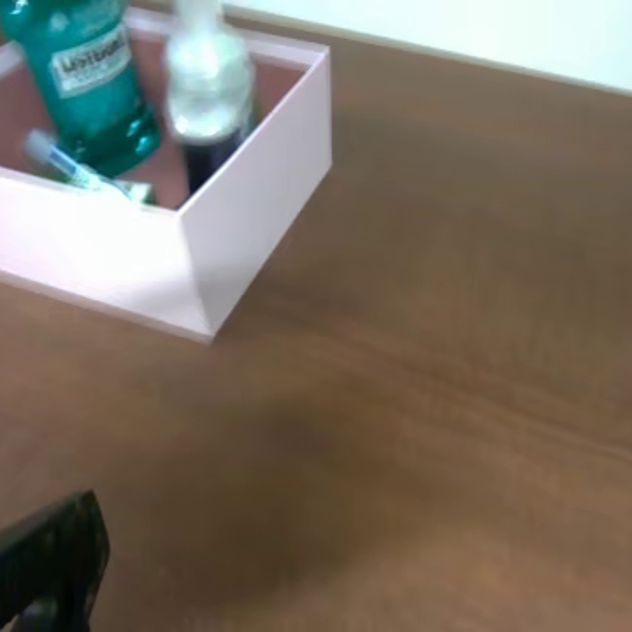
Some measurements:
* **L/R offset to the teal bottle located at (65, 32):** left: 20 centimeters
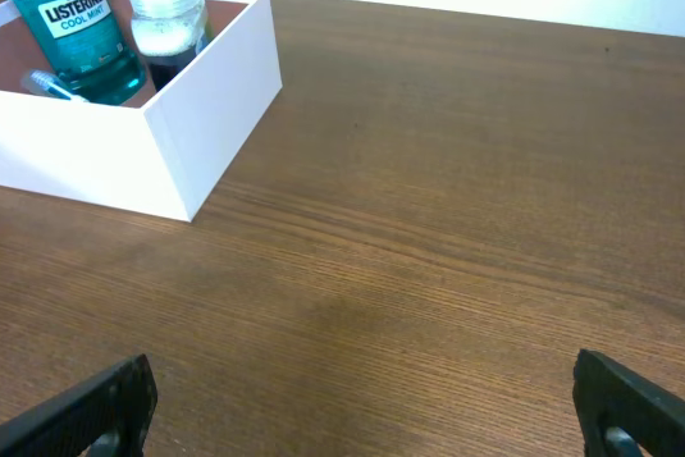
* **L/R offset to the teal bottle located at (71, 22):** left: 23 centimeters
